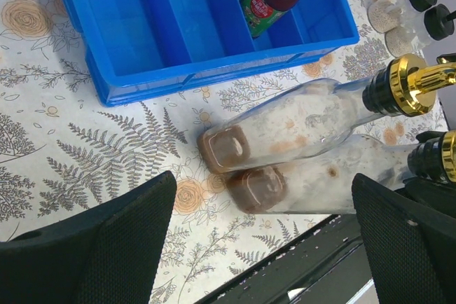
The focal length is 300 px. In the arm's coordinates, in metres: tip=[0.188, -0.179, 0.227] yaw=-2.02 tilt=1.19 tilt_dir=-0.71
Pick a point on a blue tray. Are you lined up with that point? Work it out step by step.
Blue tray: pixel (157, 18)
Where the gripper would land if lowered vertically: (158, 195)
Offset right in the image ~ -0.024 m
Offset up in the image ~ 0.197 m
Image right, in the arm's axes = (cos(yaw), sin(yaw)) = (cos(-2.02), sin(-2.02)) = (-0.434, -0.901)
Image up, in the arm's axes = (-sin(yaw), cos(yaw)) = (0.901, -0.434)
Move = offset right * image right + offset up * image up = -0.024 * (-0.434, -0.901) + 0.197 * (0.901, -0.434) = (0.188, -0.064) m
New position = tip + move = (0.188, -0.179) + (0.188, -0.064) = (0.376, -0.243) m
Length of the move = sqrt(0.188**2 + (-0.064)**2) = 0.199 m
Lined up (within 0.02 m)? 0.199 >= 0.02, so no
